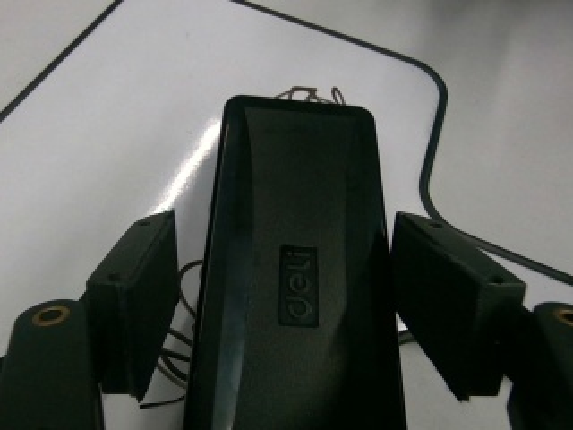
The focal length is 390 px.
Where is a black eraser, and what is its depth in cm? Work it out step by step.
Pixel: (290, 269)
Edge pixels: (205, 263), (387, 263)
Span in pixels = 387 - 205 = 182 px
Real span: about 4.3 cm
Distance = focal length * real span / span in pixels = 390 * 4.3 / 182 = 9.2 cm
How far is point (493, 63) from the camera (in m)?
0.191
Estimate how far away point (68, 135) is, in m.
0.151
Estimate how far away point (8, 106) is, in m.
0.156
